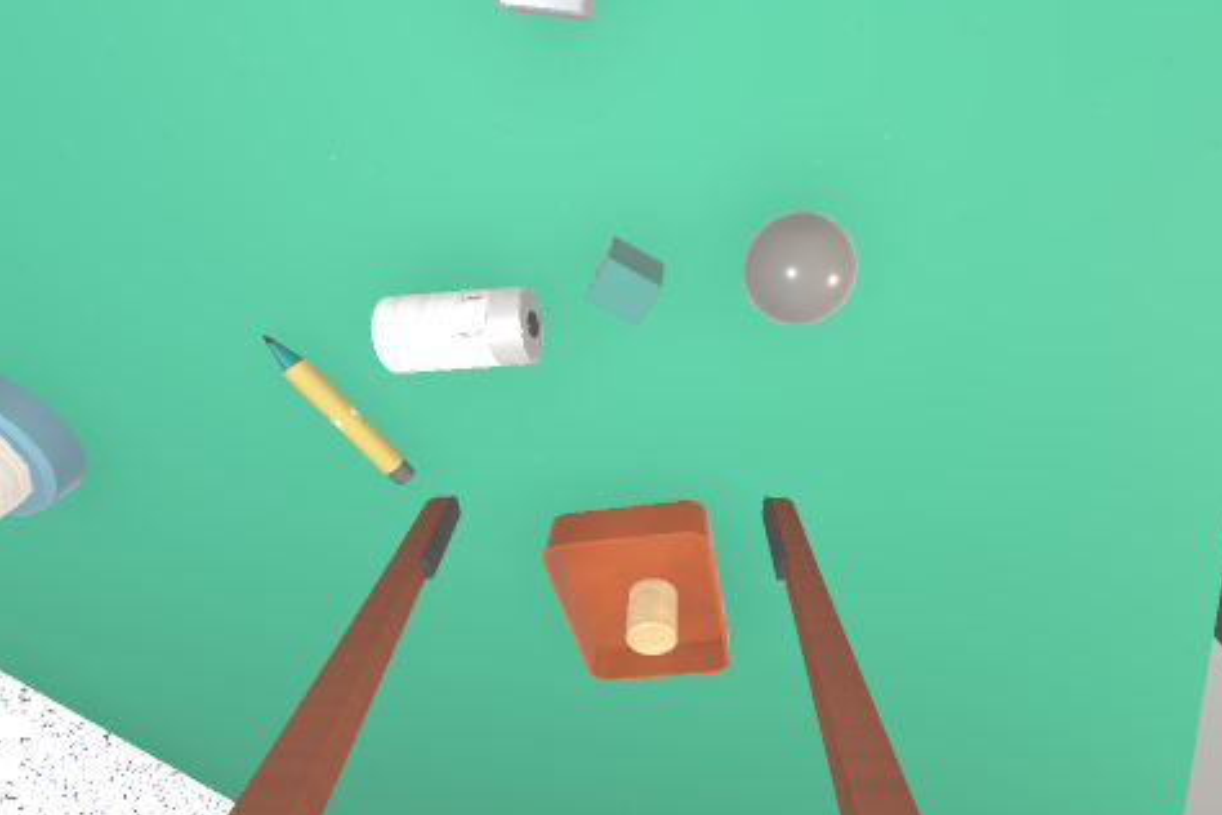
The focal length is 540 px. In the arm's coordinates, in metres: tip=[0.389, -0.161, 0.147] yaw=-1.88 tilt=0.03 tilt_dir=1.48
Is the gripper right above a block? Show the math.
Block: pixel (625, 282)
Going straight down, the gripper lands at: (638, 308)
Error right in the image ≈ -0.006 m
Error up in the image ≈ 0.011 m
Image right, in the arm's axes = (cos(yaw), sin(yaw)) = (cos(-1.88), sin(-1.88)) = (-0.304, -0.953)
Image up, in the arm's axes = (-sin(yaw), cos(yaw)) = (0.953, -0.304)
Move = error right · image right + error up · image up = -0.006 · (-0.304, -0.953) + 0.011 · (0.953, -0.304) = (0.012, 0.002) m
Target = tip + move = (0.389, -0.161) + (0.012, 0.002) = (0.401, -0.159) m
Distance to move = √(0.012² + 0.002²) = 0.012 m
Lined up (within 0.02 m)? 0.012 < 0.02, so yes
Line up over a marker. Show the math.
Marker: pixel (341, 413)
Going straight down, the gripper lands at: (638, 308)
Error right in the image ≈ -0.147 m
Error up in the image ≈ -0.065 m
Image right, in the arm's axes = (cos(yaw), sin(yaw)) = (cos(-1.88), sin(-1.88)) = (-0.304, -0.953)
Image up, in the arm's axes = (-sin(yaw), cos(yaw)) = (0.953, -0.304)
Move = error right · image right + error up · image up = -0.147 · (-0.304, -0.953) + (-0.065) · (0.953, -0.304) = (-0.017, 0.160) m
Target = tip + move = (0.389, -0.161) + (-0.017, 0.160) = (0.372, -0.001) m
Distance to move = √((-0.017)² + 0.160²) = 0.161 m
Lined up already (within 0.02 m)? 0.161 ≥ 0.02, so no
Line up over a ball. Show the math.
Ball: pixel (800, 266)
Going straight down, the gripper lands at: (638, 308)
Error right in the image ≈ 0.057 m
Error up in the image ≈ 0.021 m
Image right, in the arm's axes = (cos(yaw), sin(yaw)) = (cos(-1.88), sin(-1.88)) = (-0.304, -0.953)
Image up, in the arm's axes = (-sin(yaw), cos(yaw)) = (0.953, -0.304)
Move = error right · image right + error up · image up = 0.057 · (-0.304, -0.953) + 0.021 · (0.953, -0.304) = (0.003, -0.061) m
Target = tip + move = (0.389, -0.161) + (0.003, -0.061) = (0.392, -0.222) m
Distance to move = √(0.003² + (-0.061)²) = 0.061 m
Lined up already (within 0.02 m)? 0.061 ≥ 0.02, so no
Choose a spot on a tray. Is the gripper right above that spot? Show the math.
Tray: pixel (622, 566)
Going straight down, the gripper lands at: (638, 308)
Error right in the image ≈ -0.014 m
Error up in the image ≈ -0.179 m
Image right, in the arm's axes = (cos(yaw), sin(yaw)) = (cos(-1.88), sin(-1.88)) = (-0.304, -0.953)
Image up, in the arm's axes = (-sin(yaw), cos(yaw)) = (0.953, -0.304)
Move = error right · image right + error up · image up = -0.014 · (-0.304, -0.953) + (-0.179) · (0.953, -0.304) = (-0.166, 0.068) m
Target = tip + move = (0.389, -0.161) + (-0.166, 0.068) = (0.223, -0.093) m
Distance to move = √((-0.166)² + 0.068²) = 0.179 m
Lined up (within 0.02 m)? 0.179 ≥ 0.02, so no
